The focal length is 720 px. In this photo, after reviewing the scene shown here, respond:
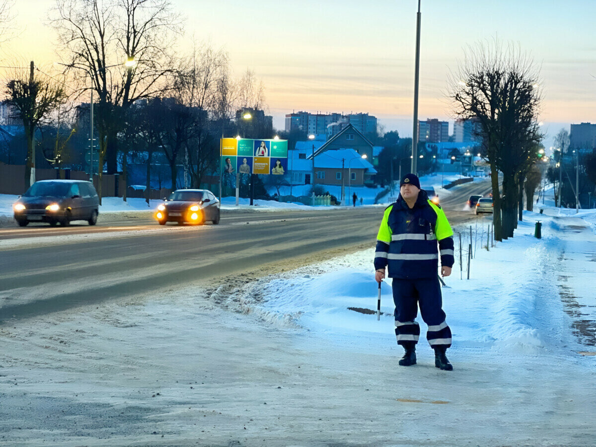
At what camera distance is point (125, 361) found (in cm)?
675

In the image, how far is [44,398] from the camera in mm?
5254

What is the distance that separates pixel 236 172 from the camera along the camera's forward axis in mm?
62656

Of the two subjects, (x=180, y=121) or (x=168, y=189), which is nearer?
(x=180, y=121)

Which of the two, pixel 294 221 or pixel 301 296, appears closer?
pixel 301 296

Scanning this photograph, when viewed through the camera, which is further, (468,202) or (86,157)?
(468,202)

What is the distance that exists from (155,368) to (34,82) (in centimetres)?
3631

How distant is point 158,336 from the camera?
807cm

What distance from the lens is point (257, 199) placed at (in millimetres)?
69000

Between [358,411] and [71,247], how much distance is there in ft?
44.9

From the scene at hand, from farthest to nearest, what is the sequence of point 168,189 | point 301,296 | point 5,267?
point 168,189, point 5,267, point 301,296

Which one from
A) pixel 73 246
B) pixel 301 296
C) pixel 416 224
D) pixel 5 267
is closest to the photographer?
pixel 416 224

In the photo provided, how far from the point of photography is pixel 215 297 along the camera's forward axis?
11.2 meters

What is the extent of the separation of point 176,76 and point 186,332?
50.2 metres

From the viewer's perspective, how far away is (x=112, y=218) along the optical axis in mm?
35469

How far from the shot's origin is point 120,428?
456 centimetres

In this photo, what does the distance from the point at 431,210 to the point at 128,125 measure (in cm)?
4816

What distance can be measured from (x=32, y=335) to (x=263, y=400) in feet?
11.6

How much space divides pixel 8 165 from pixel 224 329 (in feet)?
149

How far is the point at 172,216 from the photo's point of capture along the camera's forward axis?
28.6 meters

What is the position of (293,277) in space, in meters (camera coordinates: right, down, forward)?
(-0.09, 0.99, 13.29)

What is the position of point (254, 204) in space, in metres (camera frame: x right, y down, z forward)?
(-3.83, -1.69, 63.62)

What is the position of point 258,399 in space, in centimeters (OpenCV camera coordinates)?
(-30, 133, 546)
